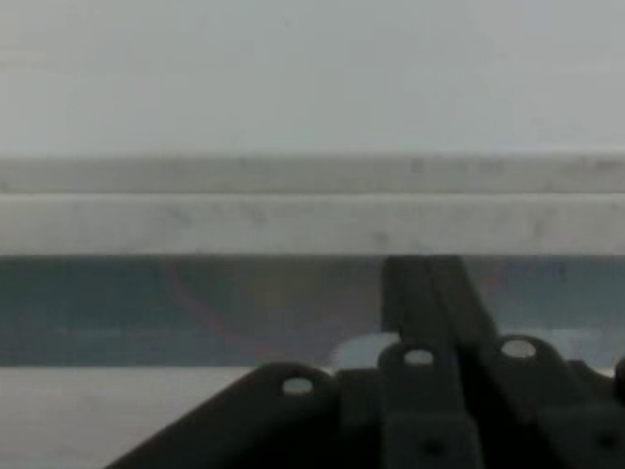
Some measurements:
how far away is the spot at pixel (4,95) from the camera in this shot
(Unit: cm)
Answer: 23.4 centimetres
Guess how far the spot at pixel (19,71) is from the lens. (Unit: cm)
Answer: 23.6 centimetres
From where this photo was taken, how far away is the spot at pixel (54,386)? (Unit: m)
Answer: 0.227 metres
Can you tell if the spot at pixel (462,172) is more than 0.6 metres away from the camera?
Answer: nope
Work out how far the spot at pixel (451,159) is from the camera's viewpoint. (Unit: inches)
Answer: 9.1 inches
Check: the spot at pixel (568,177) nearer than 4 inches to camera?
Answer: nope
